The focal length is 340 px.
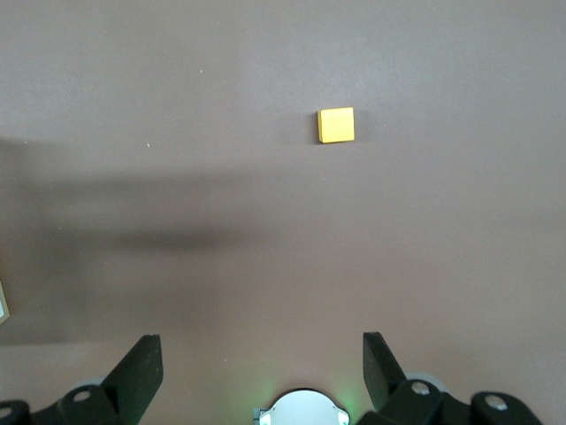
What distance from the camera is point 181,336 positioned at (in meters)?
0.677

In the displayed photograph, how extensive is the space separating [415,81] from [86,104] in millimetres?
544

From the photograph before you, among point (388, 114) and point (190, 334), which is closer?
point (388, 114)

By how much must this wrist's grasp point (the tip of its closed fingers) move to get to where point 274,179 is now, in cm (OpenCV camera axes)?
(-0.8, -12.0, 43.3)

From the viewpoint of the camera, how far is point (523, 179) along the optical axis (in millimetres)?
596

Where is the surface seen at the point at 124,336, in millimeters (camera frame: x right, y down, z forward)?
(-321, 245, 677)

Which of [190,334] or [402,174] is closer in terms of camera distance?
[402,174]

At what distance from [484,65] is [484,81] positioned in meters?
0.024

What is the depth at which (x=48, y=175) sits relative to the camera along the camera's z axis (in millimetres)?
594

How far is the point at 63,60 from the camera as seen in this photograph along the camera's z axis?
54.6 cm

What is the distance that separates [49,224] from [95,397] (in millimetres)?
635

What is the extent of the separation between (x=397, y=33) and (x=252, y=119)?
26.7 cm

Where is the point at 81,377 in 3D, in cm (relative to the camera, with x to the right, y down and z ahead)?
(-42.1, 33.9, 70.2)

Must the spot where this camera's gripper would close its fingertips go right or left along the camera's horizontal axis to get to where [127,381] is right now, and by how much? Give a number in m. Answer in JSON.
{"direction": "left", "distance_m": 0.043}

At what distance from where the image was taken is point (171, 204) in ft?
1.993

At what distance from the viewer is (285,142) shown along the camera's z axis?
0.581 m

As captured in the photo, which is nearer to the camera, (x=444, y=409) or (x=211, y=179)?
(x=444, y=409)

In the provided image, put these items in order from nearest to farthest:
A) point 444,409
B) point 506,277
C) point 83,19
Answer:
point 444,409
point 83,19
point 506,277

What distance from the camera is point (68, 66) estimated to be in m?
0.548

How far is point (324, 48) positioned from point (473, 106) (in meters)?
0.267

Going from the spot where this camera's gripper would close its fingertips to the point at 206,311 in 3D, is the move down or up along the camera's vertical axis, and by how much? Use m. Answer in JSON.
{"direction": "down", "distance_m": 0.129}

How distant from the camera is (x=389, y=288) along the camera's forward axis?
65.0 cm

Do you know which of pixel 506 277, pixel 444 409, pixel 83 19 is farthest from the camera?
pixel 506 277

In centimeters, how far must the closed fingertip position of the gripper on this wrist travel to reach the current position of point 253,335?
54.6

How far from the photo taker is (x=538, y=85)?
556mm

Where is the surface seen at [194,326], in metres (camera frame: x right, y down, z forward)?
(-0.179, 0.221, 0.671)

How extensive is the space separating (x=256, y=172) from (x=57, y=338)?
52.6 cm
